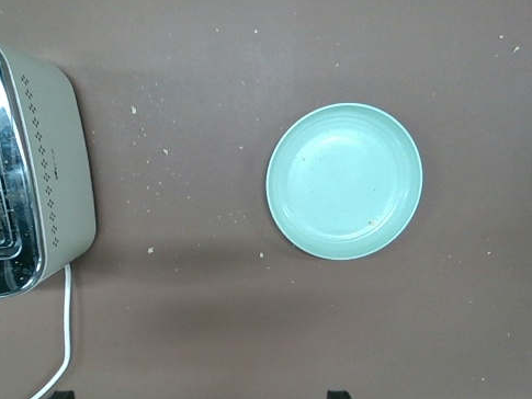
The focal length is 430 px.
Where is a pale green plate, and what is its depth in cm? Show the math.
Pixel: (343, 184)
Edges: (344, 103), (344, 259)
Apparent size = 259 - 103 = 156 px
Physical size ≈ 20.0 cm
Depth = focal length * physical size / apparent size = 430 * 20.0 / 156 = 55.1 cm
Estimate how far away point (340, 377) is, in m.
0.62
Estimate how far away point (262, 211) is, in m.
0.57
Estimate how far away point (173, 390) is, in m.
0.63
